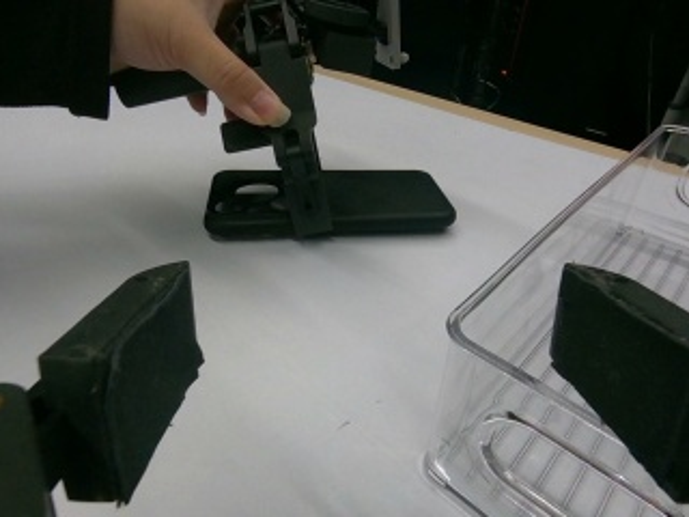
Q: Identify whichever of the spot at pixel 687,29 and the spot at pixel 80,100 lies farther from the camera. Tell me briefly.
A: The spot at pixel 687,29, I'd say.
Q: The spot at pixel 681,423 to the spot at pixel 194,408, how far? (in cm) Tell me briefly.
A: About 17.6 cm.
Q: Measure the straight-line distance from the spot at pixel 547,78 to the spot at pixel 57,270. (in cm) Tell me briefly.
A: Straight line: 204.2 cm.
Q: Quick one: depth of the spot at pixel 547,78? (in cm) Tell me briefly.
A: Roughly 189.8 cm from the viewpoint.
